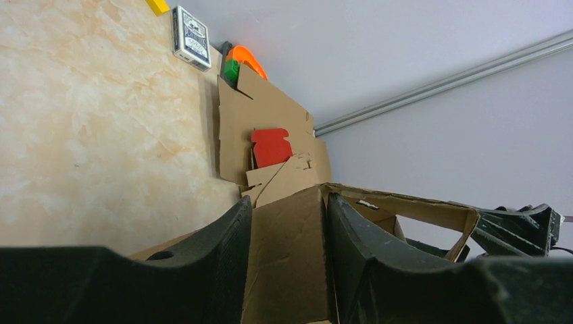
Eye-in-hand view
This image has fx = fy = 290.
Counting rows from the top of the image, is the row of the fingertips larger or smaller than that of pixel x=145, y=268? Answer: Smaller
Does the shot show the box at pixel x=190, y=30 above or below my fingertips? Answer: Above
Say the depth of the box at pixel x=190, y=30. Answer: 48.5 cm
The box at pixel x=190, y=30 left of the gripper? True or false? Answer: True
